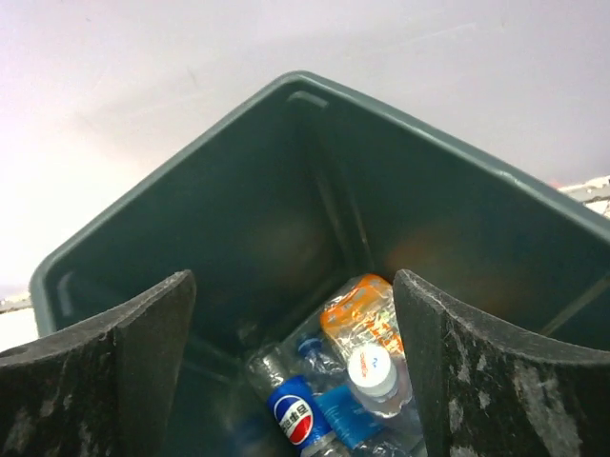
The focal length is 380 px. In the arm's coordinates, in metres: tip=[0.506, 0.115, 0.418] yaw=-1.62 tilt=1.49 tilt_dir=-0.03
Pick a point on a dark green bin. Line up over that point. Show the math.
Dark green bin: at (318, 186)
Spot straight below the gripper: (368, 392)
Error right in the picture: about -0.028 m
Error up in the picture: about 0.202 m
Picture right, in the arm's axes = (cos(yaw), sin(yaw)) = (cos(-1.62), sin(-1.62)) = (-0.049, -0.999)
Picture up, in the arm's axes = (-sin(yaw), cos(yaw)) = (0.999, -0.049)
Move = error right * picture right + error up * picture up = -0.028 * (-0.049, -0.999) + 0.202 * (0.999, -0.049) = (0.203, 0.018) m
Target = tip + move = (0.506, 0.115) + (0.203, 0.018) = (0.709, 0.133) m
Length of the move = sqrt(0.203^2 + 0.018^2) = 0.204 m
Lined up before the move (within 0.02 m)? 0.204 >= 0.02, so no
